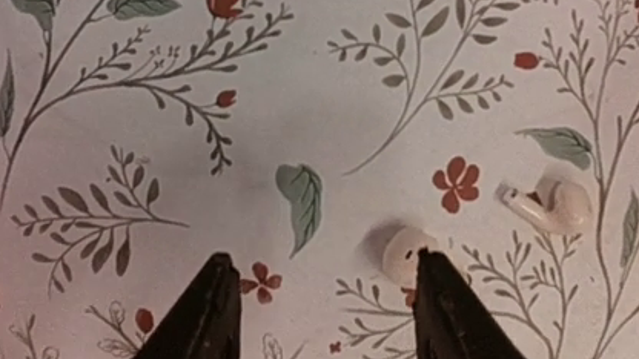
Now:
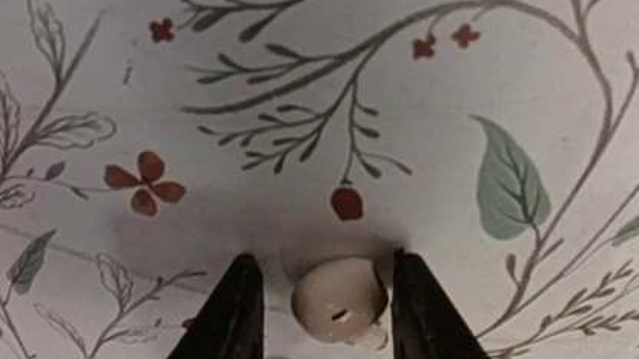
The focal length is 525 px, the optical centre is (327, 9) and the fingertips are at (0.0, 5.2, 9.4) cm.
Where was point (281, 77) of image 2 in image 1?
out of view
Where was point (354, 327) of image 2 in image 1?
out of view
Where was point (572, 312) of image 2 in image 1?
out of view
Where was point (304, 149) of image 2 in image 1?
out of view
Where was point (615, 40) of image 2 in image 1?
[546, 318]
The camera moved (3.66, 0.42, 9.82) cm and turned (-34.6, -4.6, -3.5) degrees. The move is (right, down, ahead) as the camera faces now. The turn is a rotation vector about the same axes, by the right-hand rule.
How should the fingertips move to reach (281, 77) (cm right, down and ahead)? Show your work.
Match in image 1: out of view, so can't triangulate
Depth by eye ≈ 7.8 cm
Right of the camera = (x − centre x) × depth ÷ focal length = (281 − 327) × 7.8 ÷ 525 = -0.7 cm
Down from the camera = (y − centre y) × depth ÷ focal length = (77 − 9) × 7.8 ÷ 525 = 1.0 cm
Offset = (right, down, depth) − fingertips = (-0.7, 1.0, 7.8) − (0.0, 5.2, 9.4) = (-0.7, -4.2, -1.6) cm
Between the fingers? no
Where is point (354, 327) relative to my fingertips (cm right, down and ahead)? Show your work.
Match in image 1: out of view, so can't triangulate
Depth by eye ≈ 9.0 cm
Right of the camera ≈ 0.5 cm
Down from the camera ≈ 6.2 cm
Offset = (right, down, depth) − fingertips = (0.5, 6.2, 9.0) − (0.0, 5.2, 9.4) = (0.5, 1.0, -0.4) cm
Between the fingers? yes
